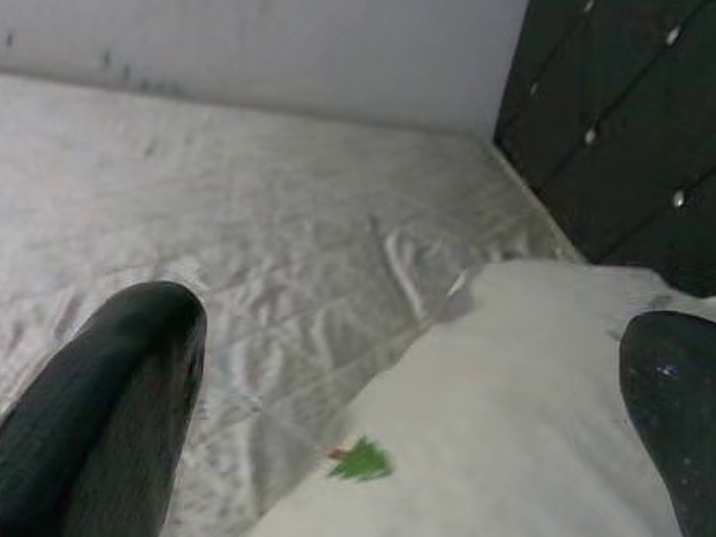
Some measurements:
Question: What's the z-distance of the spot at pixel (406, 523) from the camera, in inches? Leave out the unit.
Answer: 14.5

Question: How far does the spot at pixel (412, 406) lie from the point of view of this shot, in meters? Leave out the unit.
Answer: 0.459

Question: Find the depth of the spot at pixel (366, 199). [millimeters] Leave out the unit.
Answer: 1064

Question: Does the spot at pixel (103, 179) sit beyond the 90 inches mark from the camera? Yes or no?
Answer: No.

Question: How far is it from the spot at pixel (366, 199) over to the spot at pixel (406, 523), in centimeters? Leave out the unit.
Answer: 74.0

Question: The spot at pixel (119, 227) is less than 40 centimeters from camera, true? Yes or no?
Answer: No.

